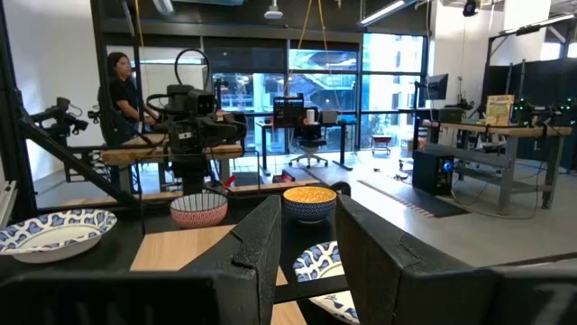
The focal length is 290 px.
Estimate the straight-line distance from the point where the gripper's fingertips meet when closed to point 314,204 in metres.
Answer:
0.532

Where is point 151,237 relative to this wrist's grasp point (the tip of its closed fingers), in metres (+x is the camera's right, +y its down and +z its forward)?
(-0.253, 0.117, 0.408)

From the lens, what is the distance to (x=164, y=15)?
161.22 inches

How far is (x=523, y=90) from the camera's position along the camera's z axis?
12.068 feet

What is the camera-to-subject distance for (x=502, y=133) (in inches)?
102.05

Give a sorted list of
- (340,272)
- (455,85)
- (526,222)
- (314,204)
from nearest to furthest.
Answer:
(340,272), (314,204), (526,222), (455,85)

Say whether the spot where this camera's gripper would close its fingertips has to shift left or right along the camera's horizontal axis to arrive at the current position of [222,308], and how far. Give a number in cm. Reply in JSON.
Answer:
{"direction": "left", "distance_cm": 1.9}

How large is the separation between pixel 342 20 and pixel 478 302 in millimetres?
5151

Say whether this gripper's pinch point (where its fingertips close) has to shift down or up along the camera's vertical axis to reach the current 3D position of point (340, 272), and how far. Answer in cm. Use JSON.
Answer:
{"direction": "down", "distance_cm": 14.2}

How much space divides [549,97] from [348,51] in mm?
2671

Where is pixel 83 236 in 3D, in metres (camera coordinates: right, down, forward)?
(-0.420, 0.153, 0.595)

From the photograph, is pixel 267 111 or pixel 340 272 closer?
pixel 340 272

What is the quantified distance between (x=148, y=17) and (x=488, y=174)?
4.722 meters

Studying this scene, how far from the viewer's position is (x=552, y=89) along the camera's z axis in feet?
11.120

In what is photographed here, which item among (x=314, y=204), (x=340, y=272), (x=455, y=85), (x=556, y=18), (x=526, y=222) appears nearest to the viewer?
(x=340, y=272)

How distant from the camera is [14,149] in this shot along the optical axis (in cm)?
65.1

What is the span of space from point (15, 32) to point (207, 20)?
2172 mm

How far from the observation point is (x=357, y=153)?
499.5cm

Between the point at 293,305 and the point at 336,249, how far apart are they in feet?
0.605

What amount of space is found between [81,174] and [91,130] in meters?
1.819

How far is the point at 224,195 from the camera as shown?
2.357ft

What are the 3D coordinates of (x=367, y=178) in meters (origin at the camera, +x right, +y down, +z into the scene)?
(1.057, 0.225, 3.899)

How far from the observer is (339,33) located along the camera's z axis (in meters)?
4.626

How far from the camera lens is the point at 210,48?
431.5 centimetres

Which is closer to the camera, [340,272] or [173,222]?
[340,272]

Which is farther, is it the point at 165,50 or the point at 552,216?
the point at 165,50

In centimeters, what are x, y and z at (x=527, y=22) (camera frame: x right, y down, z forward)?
(328.2, -190.0, 396.5)
